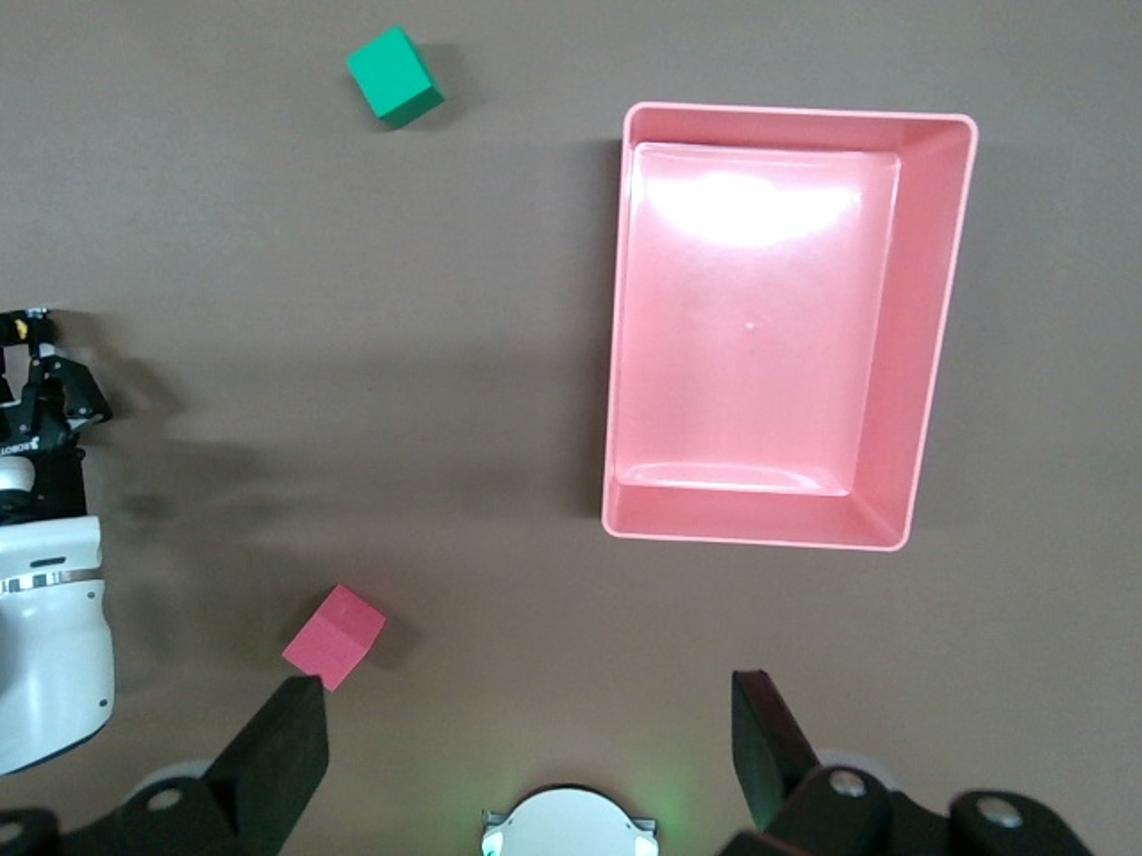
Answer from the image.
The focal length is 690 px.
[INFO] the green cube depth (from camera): 52.0 cm.
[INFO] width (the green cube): 5.2 cm.
